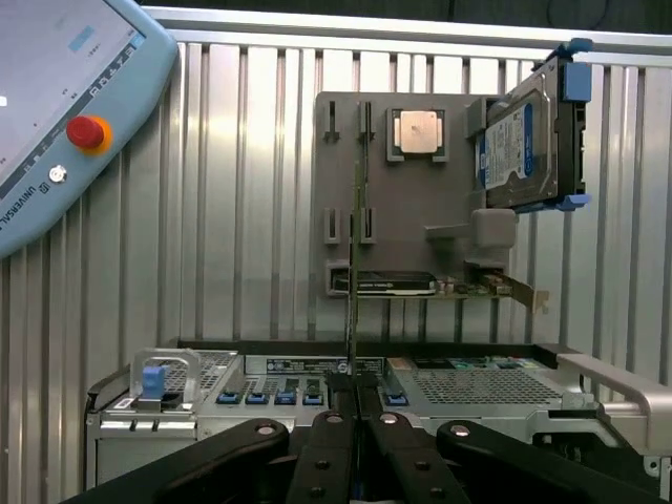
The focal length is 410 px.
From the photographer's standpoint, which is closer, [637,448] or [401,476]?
[401,476]

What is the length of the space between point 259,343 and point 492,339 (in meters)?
0.251

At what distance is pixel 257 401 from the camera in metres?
0.293

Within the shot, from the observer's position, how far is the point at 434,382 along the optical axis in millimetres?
354

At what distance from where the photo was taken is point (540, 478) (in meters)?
0.081

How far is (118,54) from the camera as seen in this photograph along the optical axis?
0.395 meters

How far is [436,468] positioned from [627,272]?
487mm

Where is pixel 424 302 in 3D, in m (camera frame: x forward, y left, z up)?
(0.447, -0.097, -0.050)

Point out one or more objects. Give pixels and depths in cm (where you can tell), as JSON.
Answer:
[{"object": "ram", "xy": [356, 264]}, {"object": "teach pendant", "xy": [63, 117], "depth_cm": 39.4}]

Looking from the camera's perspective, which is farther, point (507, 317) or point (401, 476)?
point (507, 317)

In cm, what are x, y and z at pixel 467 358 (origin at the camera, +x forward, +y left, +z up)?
(43.3, -13.9, -10.7)

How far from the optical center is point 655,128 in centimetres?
45.8

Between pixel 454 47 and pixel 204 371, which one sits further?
pixel 454 47

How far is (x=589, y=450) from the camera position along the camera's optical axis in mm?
376

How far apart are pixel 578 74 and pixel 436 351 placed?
0.914 feet

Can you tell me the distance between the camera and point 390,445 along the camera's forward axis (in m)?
0.093

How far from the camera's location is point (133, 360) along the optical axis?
0.302 m

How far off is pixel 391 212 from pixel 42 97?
0.360 metres
